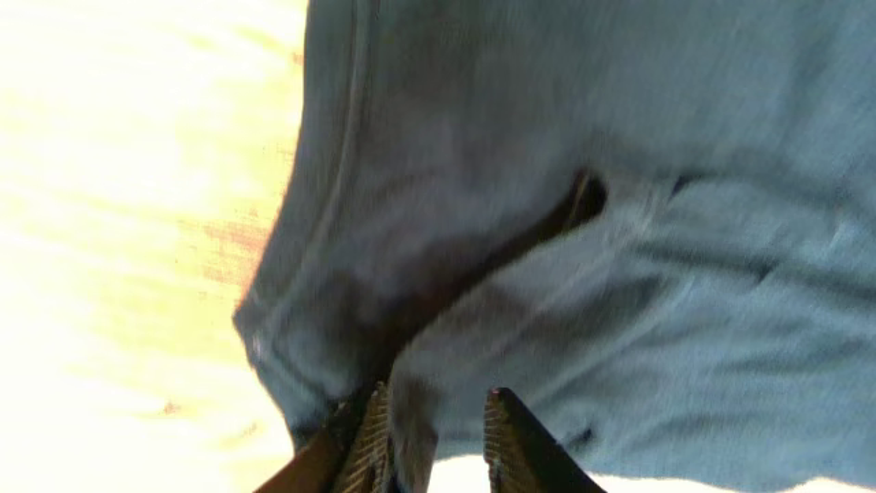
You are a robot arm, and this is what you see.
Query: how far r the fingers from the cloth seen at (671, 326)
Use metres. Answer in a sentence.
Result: The separation between the fingertips and the cloth measures 0.090 m.
